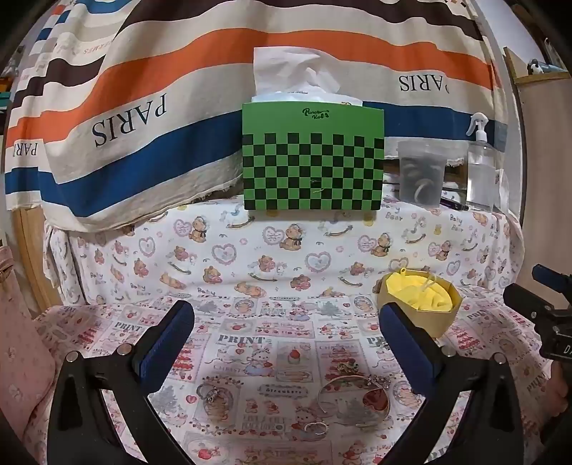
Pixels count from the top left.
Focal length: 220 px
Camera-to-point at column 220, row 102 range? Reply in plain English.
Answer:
The camera depth at the point at column 220, row 102 is 0.252 meters.
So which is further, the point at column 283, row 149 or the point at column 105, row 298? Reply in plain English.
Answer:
Of the point at column 283, row 149 and the point at column 105, row 298, the one with the larger depth is the point at column 105, row 298.
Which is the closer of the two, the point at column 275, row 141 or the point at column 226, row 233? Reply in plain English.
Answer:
Of the point at column 275, row 141 and the point at column 226, row 233, the camera is closer to the point at column 275, row 141.
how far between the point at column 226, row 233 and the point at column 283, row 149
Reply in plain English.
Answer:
The Euclidean distance from the point at column 226, row 233 to the point at column 283, row 149 measures 0.134 meters.
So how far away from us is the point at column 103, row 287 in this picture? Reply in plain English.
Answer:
Relative to the camera, the point at column 103, row 287 sits at a depth of 0.324 meters.
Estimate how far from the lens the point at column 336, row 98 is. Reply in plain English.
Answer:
The point at column 336, row 98 is at a depth of 0.249 meters.
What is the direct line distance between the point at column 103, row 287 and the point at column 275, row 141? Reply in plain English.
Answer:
distance from the point at column 103, row 287 to the point at column 275, row 141 is roughly 0.422 meters
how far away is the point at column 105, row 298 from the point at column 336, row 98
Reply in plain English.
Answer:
The point at column 336, row 98 and the point at column 105, row 298 sit about 0.543 meters from each other.
